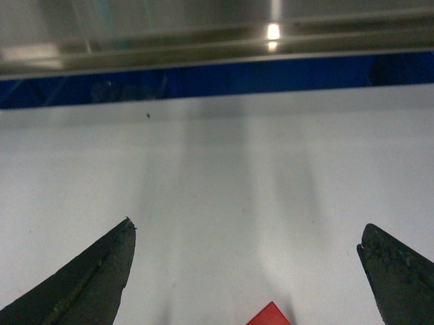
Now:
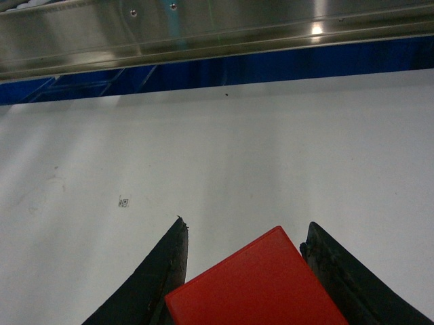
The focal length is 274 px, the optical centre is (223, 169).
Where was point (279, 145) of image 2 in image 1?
[218, 198]
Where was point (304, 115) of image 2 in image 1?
[253, 150]
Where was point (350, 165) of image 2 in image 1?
[316, 232]
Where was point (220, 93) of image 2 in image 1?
[139, 112]
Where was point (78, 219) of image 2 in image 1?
out of view
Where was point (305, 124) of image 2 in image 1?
[254, 165]
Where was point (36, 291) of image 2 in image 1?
out of view
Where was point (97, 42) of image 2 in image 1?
out of view
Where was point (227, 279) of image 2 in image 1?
on the gripper
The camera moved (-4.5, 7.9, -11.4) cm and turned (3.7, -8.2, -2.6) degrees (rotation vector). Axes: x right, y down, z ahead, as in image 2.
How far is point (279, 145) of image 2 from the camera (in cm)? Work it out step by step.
In image 1: (218, 198)
Lens distortion: small
With the camera's turn undone = (218, 198) rotated by (-3.7, 8.2, 2.6) degrees = (256, 217)
Disparity in y = 217 - 145 = 72 px
Pixels from centre = 217 - 169 = 48 px
Depth = (focal length * move down - pixels from centre * move ahead) / disparity = (274 * 7.9 - 48 * (-11.4)) / 72 = (2164.6 - (-547.2)) / 72 = 2711.8 / 72 = 37.7 cm
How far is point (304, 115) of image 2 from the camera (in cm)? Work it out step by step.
In image 1: (253, 150)
Lens distortion: small
With the camera's turn undone = (253, 150) rotated by (-3.7, 8.2, 2.6) degrees = (294, 170)
Disparity in y = 170 - 115 = 55 px
Pixels from centre = 170 - 169 = 1 px
Depth = (focal length * move down - pixels from centre * move ahead) / disparity = (274 * 7.9 - 1 * (-11.4)) / 55 = (2164.6 - (-11.4)) / 55 = 2176 / 55 = 39.6 cm
